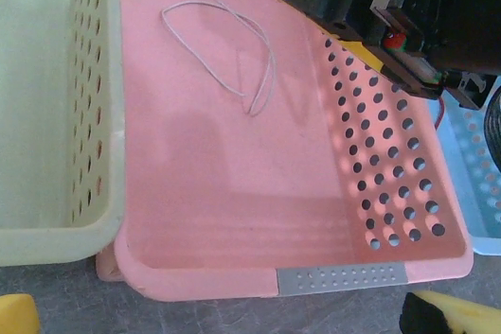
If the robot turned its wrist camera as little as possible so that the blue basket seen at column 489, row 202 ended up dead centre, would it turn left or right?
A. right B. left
A

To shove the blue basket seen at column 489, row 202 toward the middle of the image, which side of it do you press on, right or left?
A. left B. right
B

